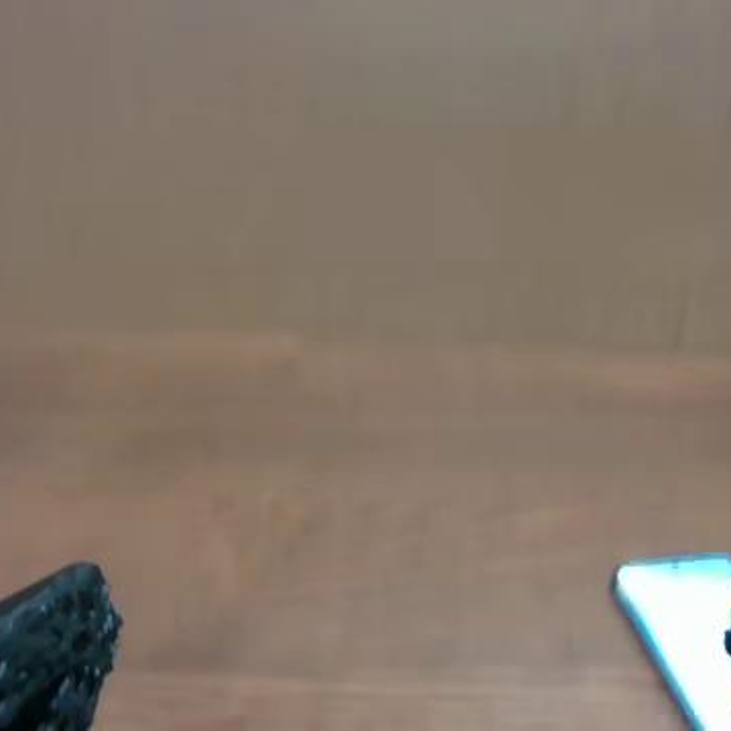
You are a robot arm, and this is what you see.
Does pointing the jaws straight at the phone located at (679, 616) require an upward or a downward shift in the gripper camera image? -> Down
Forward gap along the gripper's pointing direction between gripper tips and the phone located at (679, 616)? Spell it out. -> One hundred seventy-six millimetres
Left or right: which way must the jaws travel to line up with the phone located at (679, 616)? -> Right
